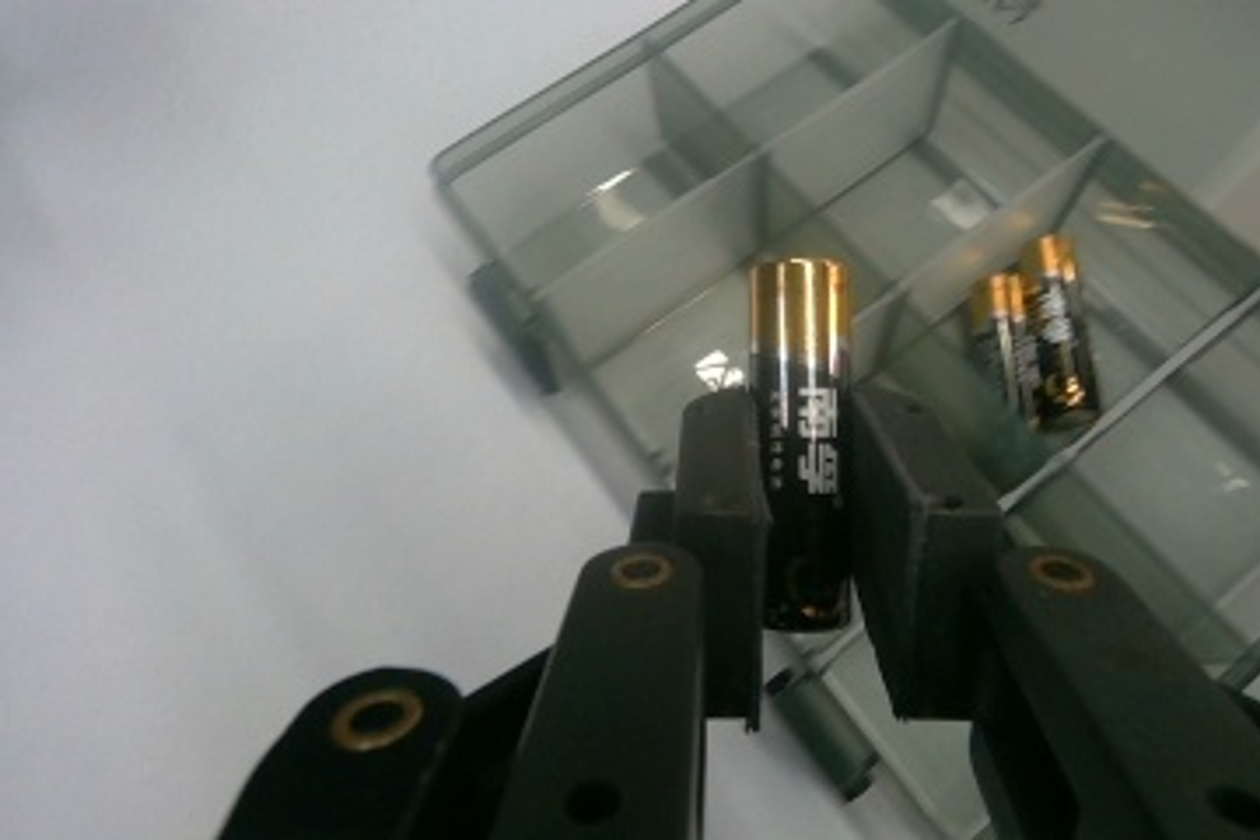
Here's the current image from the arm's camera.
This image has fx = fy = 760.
**Does the black-and-gold cylindrical battery at (1062, 393) measure wider than 0.03 metres across? Return JSON.**
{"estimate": false}

